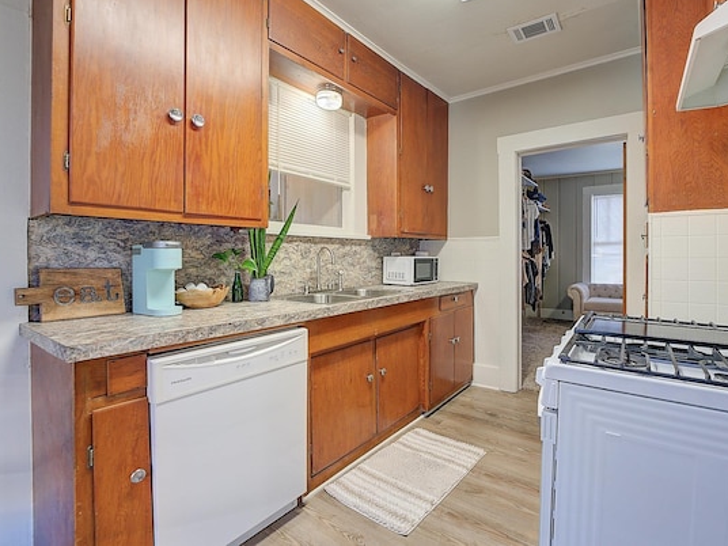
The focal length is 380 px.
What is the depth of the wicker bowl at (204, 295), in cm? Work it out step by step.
Edge pixels: (175, 298), (227, 294)
True size ≈ 22.8 cm
Size in the image = √((227 - 175)² + (298 - 294)²) = 52 px
Depth = focal length · true size / size in the image = 380 · 22.8 / 52 = 166.6 cm
